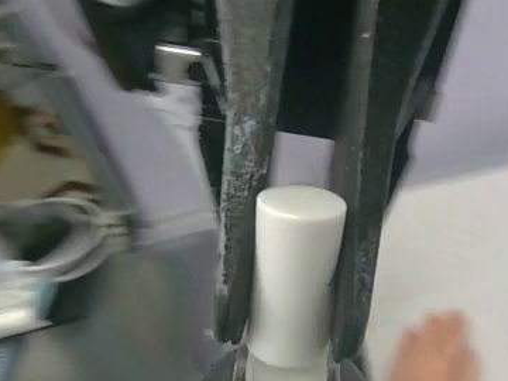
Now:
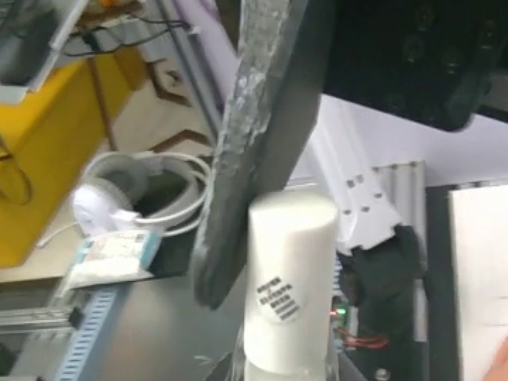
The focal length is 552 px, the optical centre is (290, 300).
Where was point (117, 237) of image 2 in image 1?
[8, 289]
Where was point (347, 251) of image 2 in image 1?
hidden
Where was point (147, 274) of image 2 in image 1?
[45, 322]
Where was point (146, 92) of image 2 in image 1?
[21, 146]
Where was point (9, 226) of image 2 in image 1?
out of view
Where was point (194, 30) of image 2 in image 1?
[71, 73]
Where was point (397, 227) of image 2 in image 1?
hidden
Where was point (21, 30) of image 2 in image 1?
out of view
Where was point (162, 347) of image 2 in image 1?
out of view
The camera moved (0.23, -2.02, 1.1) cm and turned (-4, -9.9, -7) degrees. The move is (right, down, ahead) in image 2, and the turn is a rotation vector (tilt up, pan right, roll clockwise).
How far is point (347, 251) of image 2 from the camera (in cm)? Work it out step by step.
In image 1: hidden, so can't triangulate
Depth: about 54.5 cm
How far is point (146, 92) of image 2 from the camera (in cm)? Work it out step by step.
In image 1: (21, 146)
Lens distortion: small
Without the rotation = (21, 146) rotated by (4, 9.9, 7) degrees = (148, 90)
Parallax in x = 148 - 146 = 2 px, too small to triangulate
Depth: about 337.1 cm
